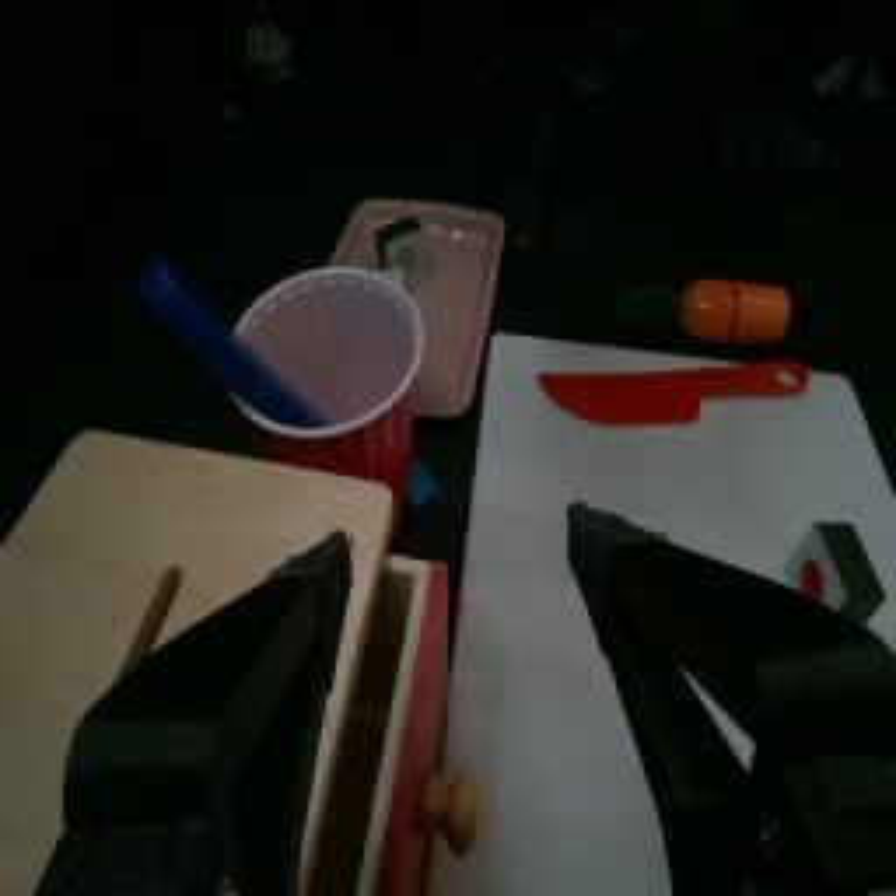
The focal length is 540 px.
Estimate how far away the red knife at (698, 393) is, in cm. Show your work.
Real size ~ 16.7 cm
Edges: (555, 400), (807, 388)
Size in pixels = sqrt((807 - 555)**2 + (400 - 388)**2) = 252 px
Depth = focal length * real size / size in pixels = 540 * 16.7 / 252 = 35.8 cm
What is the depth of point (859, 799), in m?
0.068
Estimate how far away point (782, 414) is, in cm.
34.6
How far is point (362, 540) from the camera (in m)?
0.191
